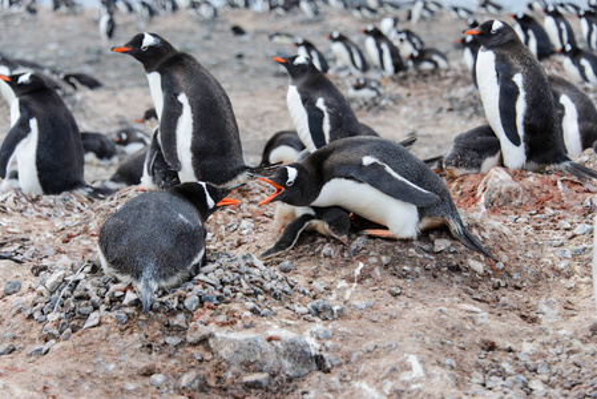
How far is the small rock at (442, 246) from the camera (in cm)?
400.4
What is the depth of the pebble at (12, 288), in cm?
373.2
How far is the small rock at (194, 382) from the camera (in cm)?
272.9
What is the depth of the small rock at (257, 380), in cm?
276.4
